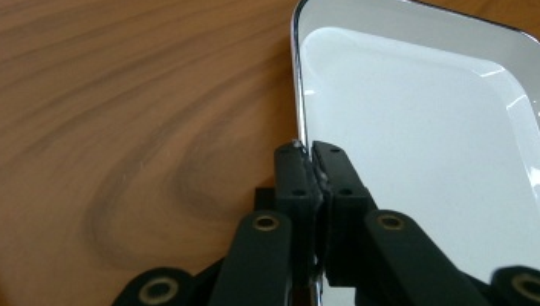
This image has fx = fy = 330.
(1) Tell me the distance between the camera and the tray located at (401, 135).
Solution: 13.1 cm
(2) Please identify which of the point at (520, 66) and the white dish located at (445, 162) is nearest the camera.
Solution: The white dish located at (445, 162)
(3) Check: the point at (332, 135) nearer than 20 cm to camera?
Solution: Yes
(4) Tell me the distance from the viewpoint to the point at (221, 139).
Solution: 11.6 cm
